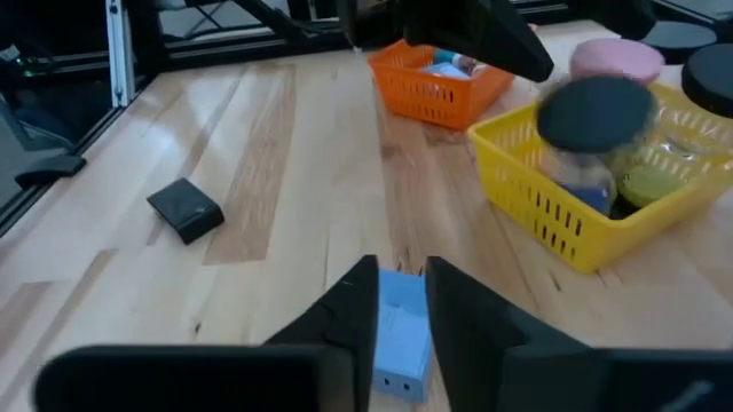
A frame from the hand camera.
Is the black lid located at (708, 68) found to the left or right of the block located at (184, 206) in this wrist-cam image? Right
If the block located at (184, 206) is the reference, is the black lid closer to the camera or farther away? Closer
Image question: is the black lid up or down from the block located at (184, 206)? Up
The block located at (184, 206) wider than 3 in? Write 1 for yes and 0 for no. 0
